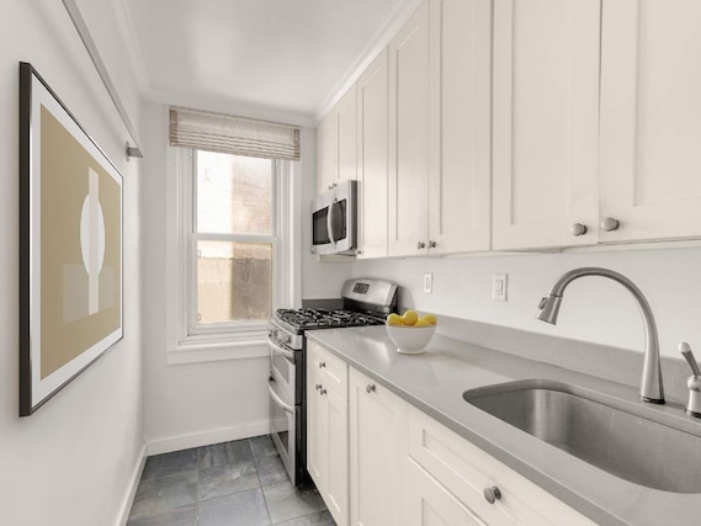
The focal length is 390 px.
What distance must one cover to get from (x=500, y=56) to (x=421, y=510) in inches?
54.1

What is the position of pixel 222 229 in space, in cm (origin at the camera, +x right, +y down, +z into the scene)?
(-96, -25, 296)

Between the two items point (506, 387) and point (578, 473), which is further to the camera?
point (506, 387)

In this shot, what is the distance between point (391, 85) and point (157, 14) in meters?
1.13

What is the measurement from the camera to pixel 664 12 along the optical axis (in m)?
0.78

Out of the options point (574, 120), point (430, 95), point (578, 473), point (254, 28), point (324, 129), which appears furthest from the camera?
point (324, 129)

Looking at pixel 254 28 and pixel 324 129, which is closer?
pixel 254 28

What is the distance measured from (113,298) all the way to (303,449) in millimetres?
1271

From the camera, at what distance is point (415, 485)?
3.68 ft

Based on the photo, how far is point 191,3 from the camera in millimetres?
1728

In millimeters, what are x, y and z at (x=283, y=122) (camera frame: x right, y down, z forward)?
(-499, -1056, 2941)

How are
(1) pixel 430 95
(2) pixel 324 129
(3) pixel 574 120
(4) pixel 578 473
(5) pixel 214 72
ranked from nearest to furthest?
(4) pixel 578 473, (3) pixel 574 120, (1) pixel 430 95, (5) pixel 214 72, (2) pixel 324 129

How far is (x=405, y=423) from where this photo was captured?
3.91ft

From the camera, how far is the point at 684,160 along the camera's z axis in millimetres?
747

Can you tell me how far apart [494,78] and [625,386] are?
1.02 meters

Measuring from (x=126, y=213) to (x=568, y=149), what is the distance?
1.96 metres

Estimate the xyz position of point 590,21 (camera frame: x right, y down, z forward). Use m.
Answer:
(0.58, -0.58, 0.92)

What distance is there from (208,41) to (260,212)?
1.28 m

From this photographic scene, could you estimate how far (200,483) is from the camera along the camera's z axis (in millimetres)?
2291

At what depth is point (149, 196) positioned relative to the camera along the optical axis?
265cm

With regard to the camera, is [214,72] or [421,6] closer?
[421,6]

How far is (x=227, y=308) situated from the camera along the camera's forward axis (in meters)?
2.99

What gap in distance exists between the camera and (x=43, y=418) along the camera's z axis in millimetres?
993
